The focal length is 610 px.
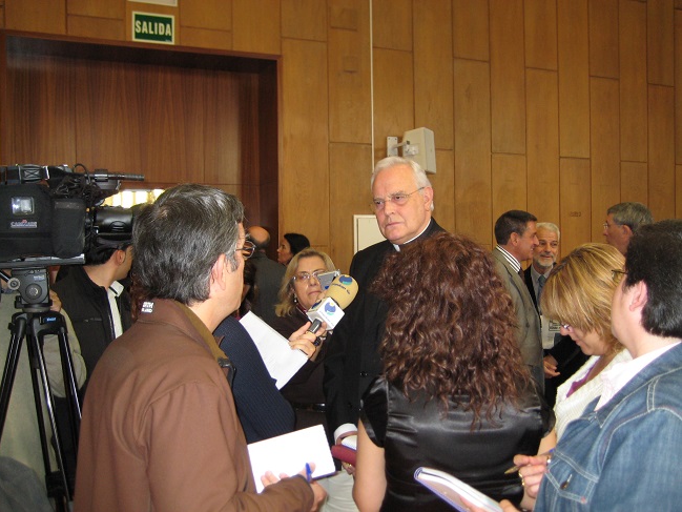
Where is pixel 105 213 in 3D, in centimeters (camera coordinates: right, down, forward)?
(-73, -13, 192)

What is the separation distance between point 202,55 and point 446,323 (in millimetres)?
4612

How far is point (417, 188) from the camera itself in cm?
239

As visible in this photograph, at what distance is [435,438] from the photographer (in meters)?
1.32

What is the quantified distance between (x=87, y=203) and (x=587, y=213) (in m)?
5.76

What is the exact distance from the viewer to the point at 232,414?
45.2 inches

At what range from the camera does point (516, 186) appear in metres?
6.26

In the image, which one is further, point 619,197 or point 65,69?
point 619,197

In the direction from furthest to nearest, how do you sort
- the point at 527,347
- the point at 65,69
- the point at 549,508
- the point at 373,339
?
the point at 65,69 > the point at 527,347 > the point at 373,339 > the point at 549,508

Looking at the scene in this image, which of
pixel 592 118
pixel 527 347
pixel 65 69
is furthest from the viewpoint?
pixel 592 118

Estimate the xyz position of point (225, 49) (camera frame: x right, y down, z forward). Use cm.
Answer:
(-100, -177, 529)

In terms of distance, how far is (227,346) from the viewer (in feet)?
5.86

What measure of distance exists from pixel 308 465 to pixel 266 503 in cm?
21

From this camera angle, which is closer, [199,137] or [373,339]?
[373,339]

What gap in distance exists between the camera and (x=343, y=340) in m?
2.36

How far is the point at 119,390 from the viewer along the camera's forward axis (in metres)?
1.14

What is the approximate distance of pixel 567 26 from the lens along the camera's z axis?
253 inches

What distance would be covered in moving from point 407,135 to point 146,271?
15.2 feet

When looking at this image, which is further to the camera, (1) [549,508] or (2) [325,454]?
(2) [325,454]

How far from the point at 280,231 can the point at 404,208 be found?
321cm

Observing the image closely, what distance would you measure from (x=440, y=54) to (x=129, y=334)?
535 cm

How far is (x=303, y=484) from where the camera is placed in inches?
50.4

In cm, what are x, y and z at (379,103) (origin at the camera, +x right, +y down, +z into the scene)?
(36, -143, 576)
